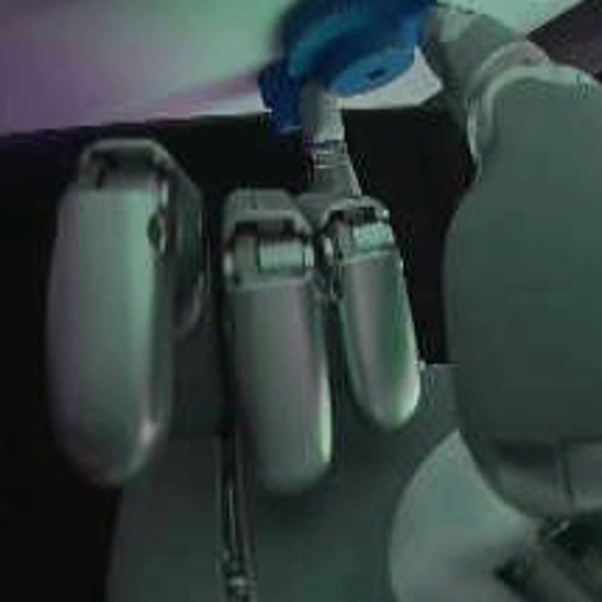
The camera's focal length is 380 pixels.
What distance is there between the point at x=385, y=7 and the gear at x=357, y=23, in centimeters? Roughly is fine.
1 cm
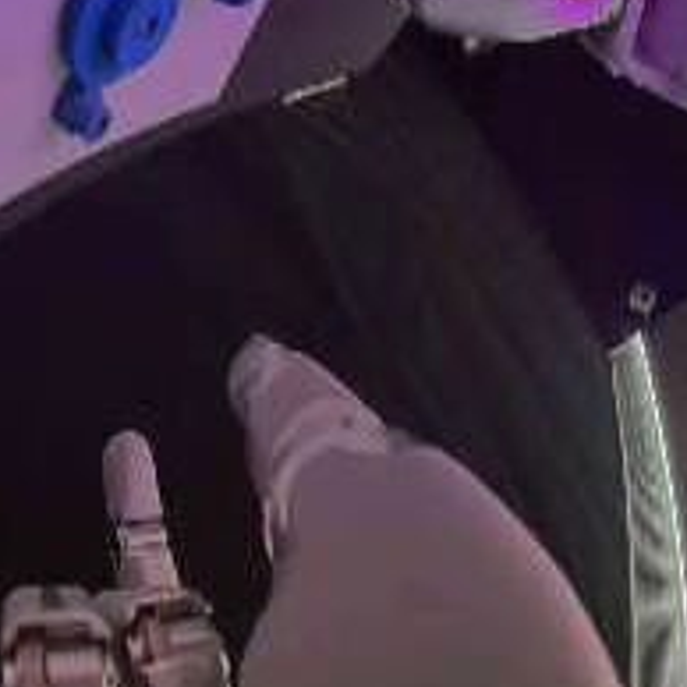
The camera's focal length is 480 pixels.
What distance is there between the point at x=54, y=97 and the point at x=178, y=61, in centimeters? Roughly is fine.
10 cm
